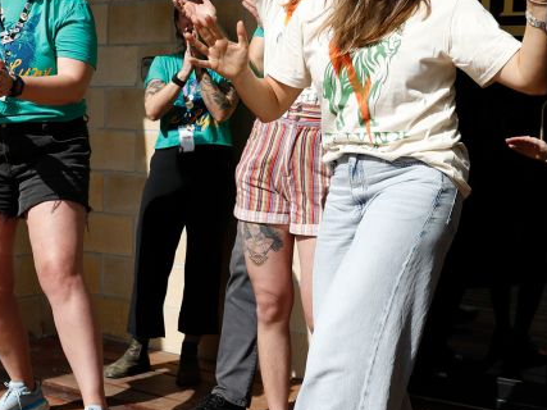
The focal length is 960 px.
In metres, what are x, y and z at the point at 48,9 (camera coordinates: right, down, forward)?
(-0.75, -0.65, 3.22)

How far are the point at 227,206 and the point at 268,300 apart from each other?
4.12 feet

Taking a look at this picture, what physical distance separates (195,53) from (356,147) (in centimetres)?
69

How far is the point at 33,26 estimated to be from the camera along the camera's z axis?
3.18 metres

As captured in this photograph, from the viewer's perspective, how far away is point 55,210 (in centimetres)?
311

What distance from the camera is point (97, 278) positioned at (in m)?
4.94

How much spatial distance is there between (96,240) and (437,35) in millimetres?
3096

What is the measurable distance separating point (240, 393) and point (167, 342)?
1.32m

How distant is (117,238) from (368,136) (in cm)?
282

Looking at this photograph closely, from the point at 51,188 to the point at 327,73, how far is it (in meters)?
1.21

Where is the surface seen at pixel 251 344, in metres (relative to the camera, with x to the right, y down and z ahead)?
(-0.08, 0.50, 3.47)

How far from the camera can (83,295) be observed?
3.18 m

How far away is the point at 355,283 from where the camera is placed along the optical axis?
214cm

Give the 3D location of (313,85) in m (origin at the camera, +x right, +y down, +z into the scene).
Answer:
(0.11, -0.32, 2.58)

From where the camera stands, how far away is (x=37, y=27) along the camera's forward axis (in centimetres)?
318

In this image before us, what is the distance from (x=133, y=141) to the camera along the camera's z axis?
4.79 metres

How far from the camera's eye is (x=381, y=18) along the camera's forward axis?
2227 millimetres

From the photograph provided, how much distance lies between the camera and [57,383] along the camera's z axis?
13.4ft
